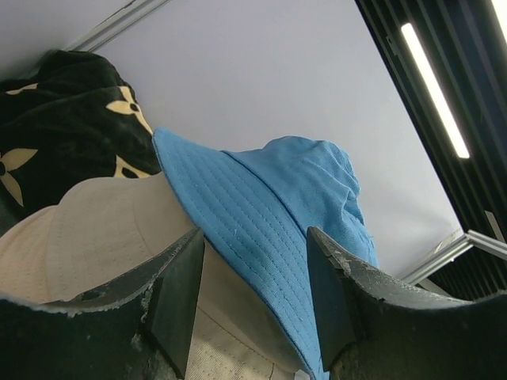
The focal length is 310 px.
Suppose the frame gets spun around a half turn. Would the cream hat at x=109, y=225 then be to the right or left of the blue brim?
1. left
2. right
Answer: 2. right
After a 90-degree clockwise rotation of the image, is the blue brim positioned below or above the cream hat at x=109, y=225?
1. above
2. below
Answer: 2. below
